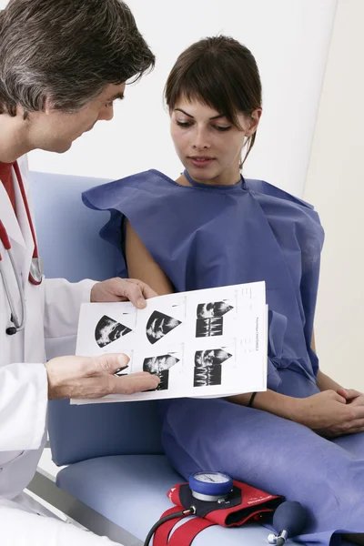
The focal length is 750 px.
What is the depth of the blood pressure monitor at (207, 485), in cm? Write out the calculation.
Opposite edges: (189, 487), (232, 487)
True size ~ 7.6 cm
Size in the image = 232 - 189 = 43 px
Distance = focal length * true size / size in the image = 750 * 7.6 / 43 = 132.6 cm
